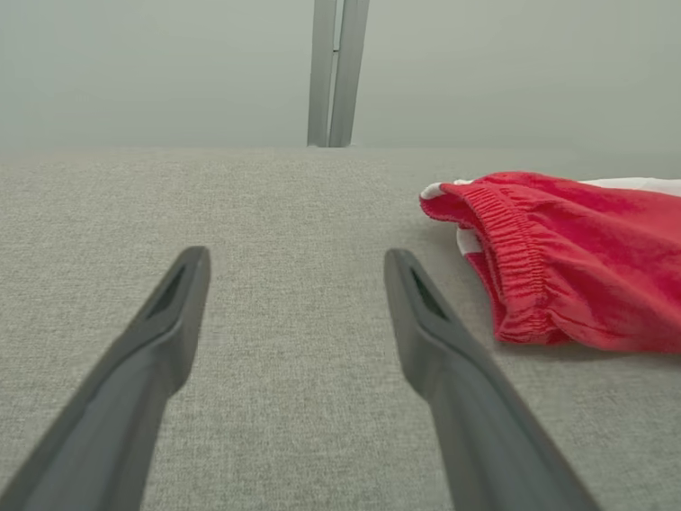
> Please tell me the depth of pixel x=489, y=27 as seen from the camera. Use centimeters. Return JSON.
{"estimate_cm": 68.8}
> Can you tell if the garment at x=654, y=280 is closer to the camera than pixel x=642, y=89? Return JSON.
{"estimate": true}
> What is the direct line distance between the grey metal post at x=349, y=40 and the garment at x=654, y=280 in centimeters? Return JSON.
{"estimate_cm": 56.2}
